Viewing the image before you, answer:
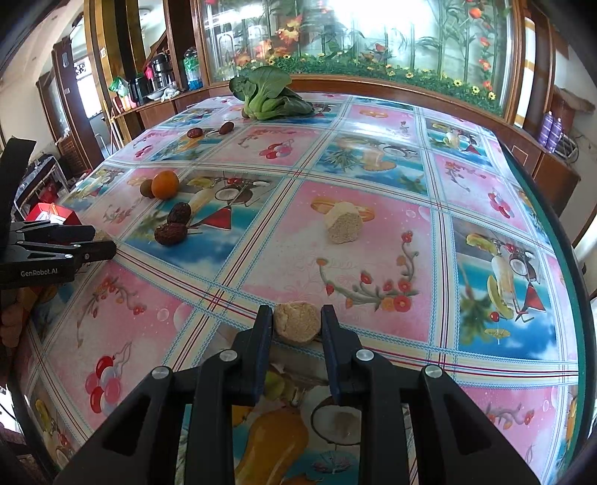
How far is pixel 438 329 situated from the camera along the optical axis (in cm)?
11.3

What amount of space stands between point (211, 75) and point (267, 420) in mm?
1617

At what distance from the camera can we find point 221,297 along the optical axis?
0.454 ft

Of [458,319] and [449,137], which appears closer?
[458,319]

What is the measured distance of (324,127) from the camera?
0.314m

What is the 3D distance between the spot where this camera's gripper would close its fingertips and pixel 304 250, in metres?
0.049

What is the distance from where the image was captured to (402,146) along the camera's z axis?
26.9 centimetres

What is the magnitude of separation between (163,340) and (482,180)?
37.9 centimetres

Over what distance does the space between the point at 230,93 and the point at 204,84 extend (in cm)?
21.7

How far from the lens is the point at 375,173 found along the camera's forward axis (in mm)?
221

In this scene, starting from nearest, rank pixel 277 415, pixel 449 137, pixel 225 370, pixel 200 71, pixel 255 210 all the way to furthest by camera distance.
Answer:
pixel 225 370 → pixel 277 415 → pixel 255 210 → pixel 449 137 → pixel 200 71

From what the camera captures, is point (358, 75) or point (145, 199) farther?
point (358, 75)

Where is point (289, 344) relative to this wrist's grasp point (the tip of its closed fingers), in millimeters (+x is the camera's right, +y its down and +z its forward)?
(-5, 13, -12)

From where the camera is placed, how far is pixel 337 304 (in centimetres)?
13.2

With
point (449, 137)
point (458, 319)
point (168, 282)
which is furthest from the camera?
point (449, 137)

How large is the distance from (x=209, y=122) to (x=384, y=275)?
0.443 m

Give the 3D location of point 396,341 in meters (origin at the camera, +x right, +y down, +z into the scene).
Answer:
(0.056, 0.050, 0.113)

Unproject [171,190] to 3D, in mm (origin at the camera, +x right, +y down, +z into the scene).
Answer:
(-129, -64, 208)

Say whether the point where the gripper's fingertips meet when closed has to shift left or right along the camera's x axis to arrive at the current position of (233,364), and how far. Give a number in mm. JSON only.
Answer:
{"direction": "left", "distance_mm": 23}

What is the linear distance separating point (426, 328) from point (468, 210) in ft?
0.473

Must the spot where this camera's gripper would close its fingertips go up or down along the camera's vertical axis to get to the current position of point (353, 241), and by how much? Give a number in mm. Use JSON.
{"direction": "up", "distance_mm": 45}

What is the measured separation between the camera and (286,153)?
10.07 inches

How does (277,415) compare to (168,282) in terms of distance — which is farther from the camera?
(168,282)

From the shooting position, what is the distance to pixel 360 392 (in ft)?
0.210

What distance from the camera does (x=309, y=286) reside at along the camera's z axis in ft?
0.462

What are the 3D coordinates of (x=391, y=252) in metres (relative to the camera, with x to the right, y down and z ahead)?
(0.068, 0.000, 0.154)
